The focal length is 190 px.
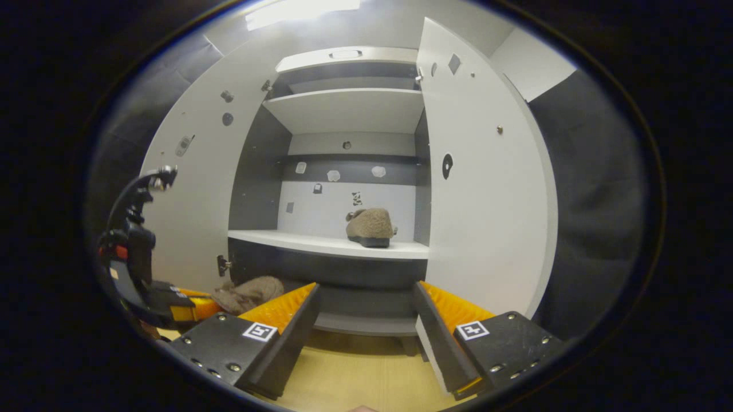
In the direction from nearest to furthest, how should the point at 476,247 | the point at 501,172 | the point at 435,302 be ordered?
the point at 435,302 < the point at 501,172 < the point at 476,247

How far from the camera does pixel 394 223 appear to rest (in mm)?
610

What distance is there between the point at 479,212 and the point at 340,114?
555 millimetres

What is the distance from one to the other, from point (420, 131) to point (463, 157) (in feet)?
1.243

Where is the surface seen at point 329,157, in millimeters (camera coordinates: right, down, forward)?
(-143, -225, 648)

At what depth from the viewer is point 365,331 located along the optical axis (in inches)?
11.91

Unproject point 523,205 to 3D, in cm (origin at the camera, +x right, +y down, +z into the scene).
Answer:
(11.4, -0.4, 9.9)

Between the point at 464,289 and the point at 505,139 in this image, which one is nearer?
the point at 505,139

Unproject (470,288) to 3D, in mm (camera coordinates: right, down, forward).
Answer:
(112, 96, 161)

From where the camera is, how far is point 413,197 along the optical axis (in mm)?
614

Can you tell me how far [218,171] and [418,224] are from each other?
0.569 metres

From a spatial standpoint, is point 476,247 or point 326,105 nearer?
point 476,247

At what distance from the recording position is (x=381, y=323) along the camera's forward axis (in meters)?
0.337

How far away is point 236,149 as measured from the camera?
0.360m

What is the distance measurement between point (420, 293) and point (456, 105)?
26.8cm

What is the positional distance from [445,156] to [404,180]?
35.9 centimetres

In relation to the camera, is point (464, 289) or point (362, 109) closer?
point (464, 289)

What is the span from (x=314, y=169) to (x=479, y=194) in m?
0.595

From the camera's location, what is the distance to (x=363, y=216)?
0.390 m

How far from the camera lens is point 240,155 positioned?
38.9 centimetres

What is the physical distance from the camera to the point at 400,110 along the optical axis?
487mm

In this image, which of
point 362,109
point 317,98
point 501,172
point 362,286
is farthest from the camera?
point 362,286

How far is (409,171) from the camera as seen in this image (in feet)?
2.041
